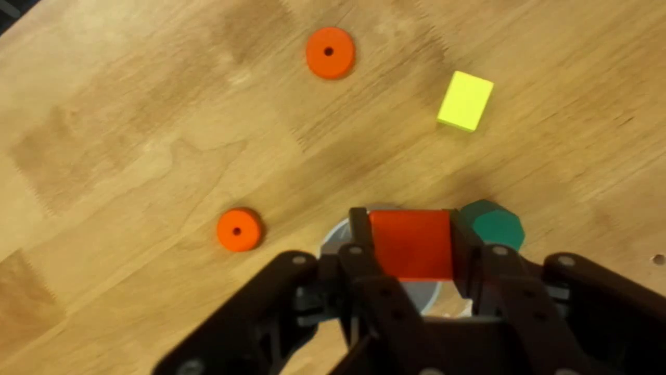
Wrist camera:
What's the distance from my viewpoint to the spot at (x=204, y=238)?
~0.328 metres
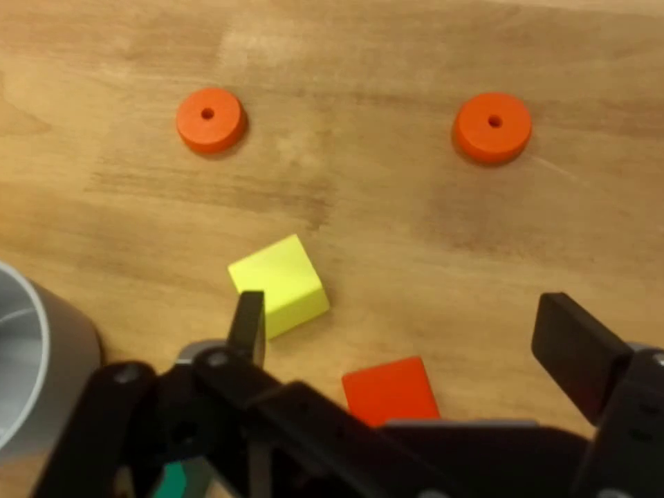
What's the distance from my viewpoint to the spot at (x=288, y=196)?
~0.262 metres
